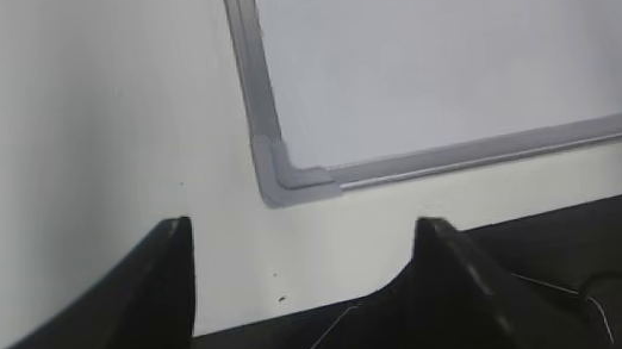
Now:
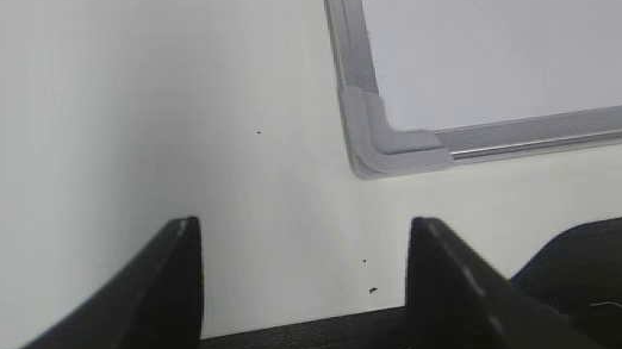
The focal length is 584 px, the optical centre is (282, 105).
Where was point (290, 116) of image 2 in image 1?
[209, 160]
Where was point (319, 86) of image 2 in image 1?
[233, 133]
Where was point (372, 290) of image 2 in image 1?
[281, 299]
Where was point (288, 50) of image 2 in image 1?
[206, 103]
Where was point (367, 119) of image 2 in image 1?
[273, 160]
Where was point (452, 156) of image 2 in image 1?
[341, 189]
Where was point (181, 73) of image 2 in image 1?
[113, 126]
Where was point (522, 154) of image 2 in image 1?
[395, 182]
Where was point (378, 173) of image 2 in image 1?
[282, 205]
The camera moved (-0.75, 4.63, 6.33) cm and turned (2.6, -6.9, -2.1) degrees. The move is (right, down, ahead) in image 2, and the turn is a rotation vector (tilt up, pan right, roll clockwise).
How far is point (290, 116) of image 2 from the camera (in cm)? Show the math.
Match in image 1: (209, 160)
Lens distortion: small
With the camera's turn undone = (209, 160) rotated by (-2.6, 6.9, 2.1) degrees = (277, 185)
Disparity in y = 185 − 116 = 69 px
Pixels from centre = 185 − 105 = 80 px
Depth = (focal length × move down − pixels from centre × move ahead) ÷ disparity = (584 × 4.63 − 80 × 6.33) ÷ 69 = (2703.92 − 506.4) ÷ 69 = 2197.52 ÷ 69 = 31.8 cm
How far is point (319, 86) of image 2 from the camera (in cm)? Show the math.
Match in image 1: (233, 133)
Lens distortion: small
With the camera's turn undone = (233, 133) rotated by (-2.6, 6.9, 2.1) degrees = (302, 159)
Disparity in y = 159 − 86 = 73 px
Pixels from centre = 159 − 105 = 54 px
Depth = (focal length × move down − pixels from centre × move ahead) ÷ disparity = (584 × 4.63 − 54 × 6.33) ÷ 73 = (2703.92 − 341.82) ÷ 73 = 2362.1 ÷ 73 = 32.4 cm
